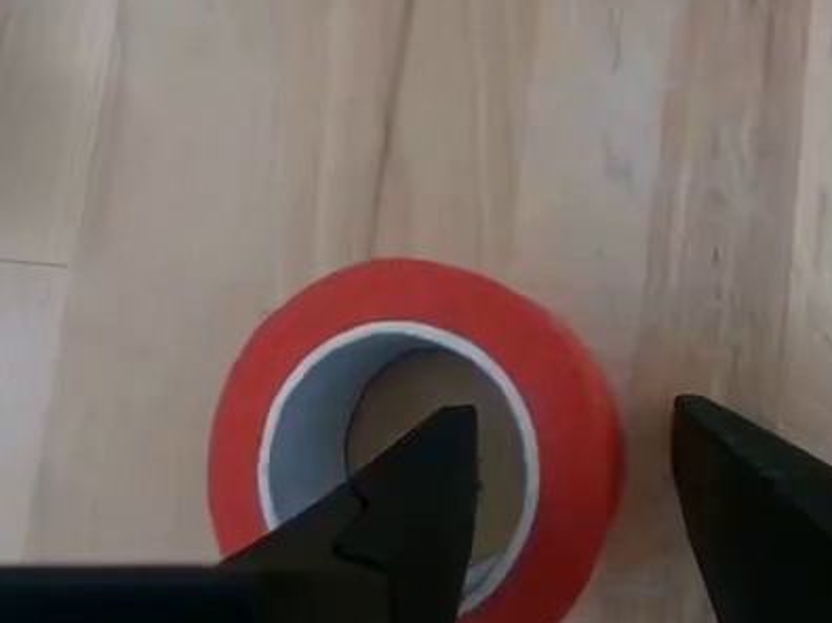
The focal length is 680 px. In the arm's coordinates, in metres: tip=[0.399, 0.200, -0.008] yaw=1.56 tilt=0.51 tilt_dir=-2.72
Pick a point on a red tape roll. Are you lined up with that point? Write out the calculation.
Red tape roll: at (390, 306)
Where the gripper would land: (575, 422)
Error right in the picture ~ -0.023 m
Error up in the picture ~ 0.017 m
Picture right, in the arm's axes = (cos(yaw), sin(yaw)) = (cos(1.56), sin(1.56)) = (0.011, 1.000)
Picture up, in the arm's axes = (-sin(yaw), cos(yaw)) = (-1.000, 0.011)
Move = error right * picture right + error up * picture up = -0.023 * (0.011, 1.000) + 0.017 * (-1.000, 0.011) = (-0.017, -0.023) m
New position = tip + move = (0.399, 0.200) + (-0.017, -0.023) = (0.382, 0.177) m
Length of the move = sqrt((-0.017)**2 + (-0.023)**2) = 0.029 m
Lined up (within 0.02 m)? 0.029 >= 0.02, so no
